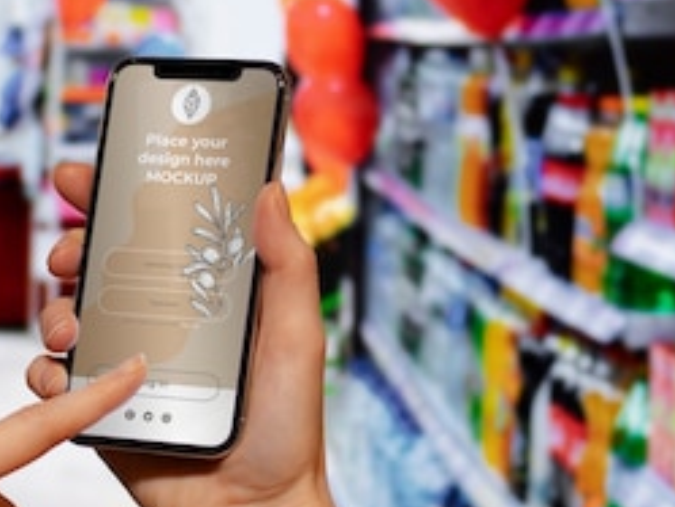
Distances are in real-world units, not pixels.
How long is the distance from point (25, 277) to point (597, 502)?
770 cm

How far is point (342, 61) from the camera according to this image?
617 centimetres

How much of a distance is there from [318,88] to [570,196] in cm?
272

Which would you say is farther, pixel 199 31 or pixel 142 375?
pixel 199 31

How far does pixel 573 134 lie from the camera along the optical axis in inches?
134

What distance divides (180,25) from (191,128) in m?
9.95

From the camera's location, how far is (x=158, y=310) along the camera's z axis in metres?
1.11

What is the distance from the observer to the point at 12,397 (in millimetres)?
8491

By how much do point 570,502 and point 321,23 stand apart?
3.08 meters

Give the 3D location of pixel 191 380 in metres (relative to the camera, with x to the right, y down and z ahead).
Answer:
(-0.09, 0.08, 1.07)

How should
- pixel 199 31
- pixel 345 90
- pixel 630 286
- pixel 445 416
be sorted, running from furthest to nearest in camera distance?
1. pixel 199 31
2. pixel 345 90
3. pixel 445 416
4. pixel 630 286

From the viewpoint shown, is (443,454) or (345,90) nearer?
(443,454)

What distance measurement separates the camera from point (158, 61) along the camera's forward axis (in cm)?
121

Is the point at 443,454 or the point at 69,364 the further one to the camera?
the point at 443,454

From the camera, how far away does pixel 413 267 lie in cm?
530

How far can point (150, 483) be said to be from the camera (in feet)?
3.48

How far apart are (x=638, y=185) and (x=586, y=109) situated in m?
0.37

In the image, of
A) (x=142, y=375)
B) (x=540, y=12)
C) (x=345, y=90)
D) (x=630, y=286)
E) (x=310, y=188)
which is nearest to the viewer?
(x=142, y=375)

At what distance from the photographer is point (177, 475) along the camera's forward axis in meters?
1.05

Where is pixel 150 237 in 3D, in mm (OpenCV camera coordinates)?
(-119, -10, 1127)

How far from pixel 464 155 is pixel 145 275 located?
3.26m

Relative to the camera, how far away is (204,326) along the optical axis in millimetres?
1093

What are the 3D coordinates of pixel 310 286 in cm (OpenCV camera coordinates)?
(-2, 2, 106)
